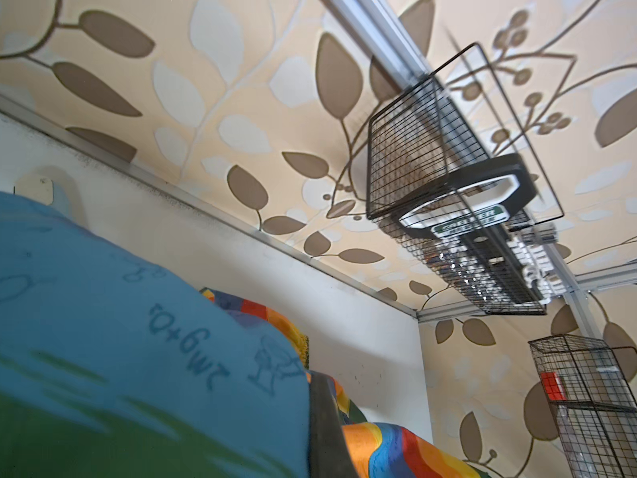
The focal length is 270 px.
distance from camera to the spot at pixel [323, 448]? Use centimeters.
6.2 centimeters
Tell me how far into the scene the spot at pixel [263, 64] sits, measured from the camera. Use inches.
12.9 inches
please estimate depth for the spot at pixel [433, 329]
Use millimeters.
948 millimeters
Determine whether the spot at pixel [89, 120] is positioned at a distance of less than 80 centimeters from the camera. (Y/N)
Y
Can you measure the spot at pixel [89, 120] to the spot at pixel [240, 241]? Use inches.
12.0 inches
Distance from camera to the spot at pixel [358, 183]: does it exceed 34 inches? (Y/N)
N
